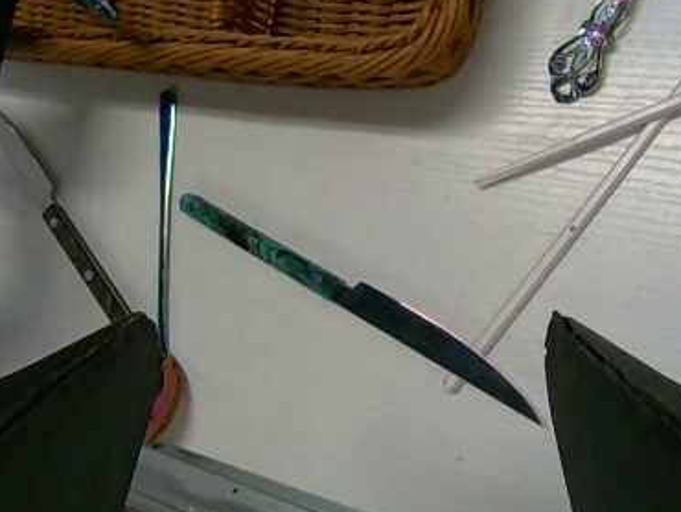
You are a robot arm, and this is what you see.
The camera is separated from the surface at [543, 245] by 33.5cm.
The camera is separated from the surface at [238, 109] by 41.8cm.
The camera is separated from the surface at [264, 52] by 33.8cm.
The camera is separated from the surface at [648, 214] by 31.5cm.
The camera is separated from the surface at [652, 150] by 31.6cm.
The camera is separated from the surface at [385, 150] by 37.5cm.
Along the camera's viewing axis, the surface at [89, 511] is 11.6cm out.
